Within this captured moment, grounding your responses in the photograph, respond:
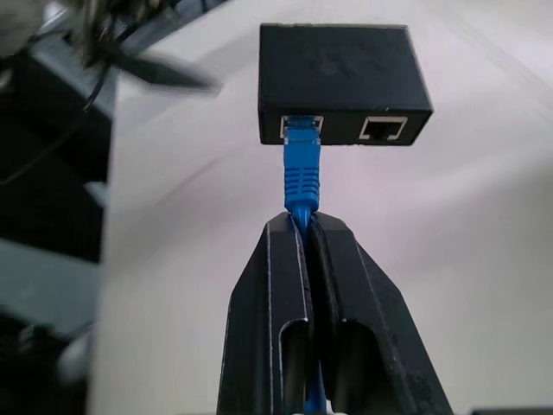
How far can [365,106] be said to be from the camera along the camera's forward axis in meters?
0.107

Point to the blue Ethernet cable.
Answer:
(302, 177)

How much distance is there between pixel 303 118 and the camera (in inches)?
4.30

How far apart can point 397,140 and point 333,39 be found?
42mm

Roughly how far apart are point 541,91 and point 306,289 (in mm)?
282

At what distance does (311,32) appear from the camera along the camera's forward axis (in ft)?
0.393

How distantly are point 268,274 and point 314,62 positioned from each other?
0.080 m

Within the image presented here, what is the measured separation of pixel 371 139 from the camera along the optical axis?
0.389 feet

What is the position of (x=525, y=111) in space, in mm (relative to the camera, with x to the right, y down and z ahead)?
(184, -70, 242)

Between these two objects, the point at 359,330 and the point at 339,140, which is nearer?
the point at 359,330

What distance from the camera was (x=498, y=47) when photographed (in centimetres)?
28.1

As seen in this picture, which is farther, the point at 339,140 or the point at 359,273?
the point at 339,140

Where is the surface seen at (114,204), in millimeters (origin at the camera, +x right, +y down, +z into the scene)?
(-170, -4, 368)

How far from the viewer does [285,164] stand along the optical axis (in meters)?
0.104

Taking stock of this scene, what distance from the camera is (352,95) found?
109mm

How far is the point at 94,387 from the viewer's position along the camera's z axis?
10.23 inches
